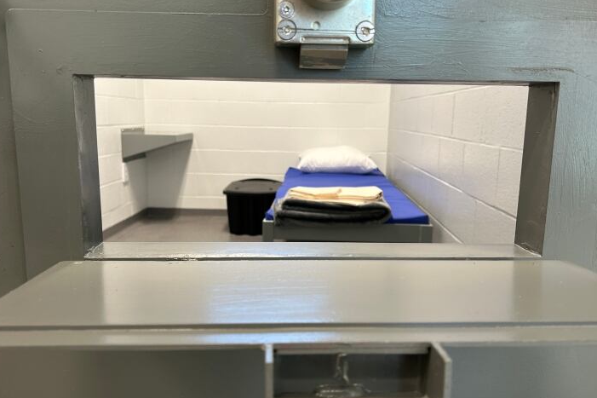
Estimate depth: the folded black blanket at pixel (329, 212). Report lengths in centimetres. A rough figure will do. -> 285 cm
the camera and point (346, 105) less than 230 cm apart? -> no
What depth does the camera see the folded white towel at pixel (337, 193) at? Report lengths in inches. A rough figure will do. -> 117 in
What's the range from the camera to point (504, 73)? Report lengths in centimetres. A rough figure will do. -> 167 cm
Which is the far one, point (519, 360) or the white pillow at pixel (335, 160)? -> the white pillow at pixel (335, 160)
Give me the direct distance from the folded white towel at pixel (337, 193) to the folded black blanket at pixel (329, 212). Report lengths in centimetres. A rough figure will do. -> 15 cm
